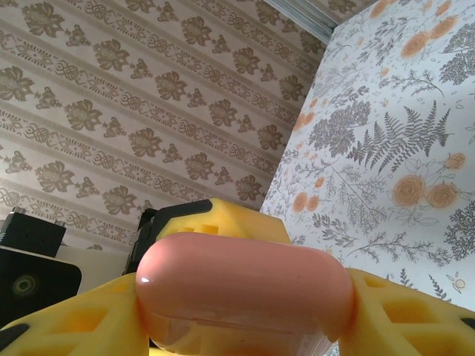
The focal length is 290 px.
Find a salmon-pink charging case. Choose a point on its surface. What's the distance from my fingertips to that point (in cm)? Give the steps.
Where the fingertips would meet: at (243, 288), depth ≈ 9.3 cm
Salmon-pink charging case: at (218, 296), depth ≈ 7.1 cm
Forward = object depth - fingertip depth = 7.1 - 9.3 = -2.2 cm
Right of the fingertips ≈ -0.6 cm
Down from the fingertips ≈ -0.7 cm
Straight-line distance = √(forward² + right² + down²) = √((-2.2)² + (-0.6)² + (-0.7)²) = 2.4 cm
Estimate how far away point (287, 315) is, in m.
0.073
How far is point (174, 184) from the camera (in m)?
0.676
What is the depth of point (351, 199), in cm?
42.1
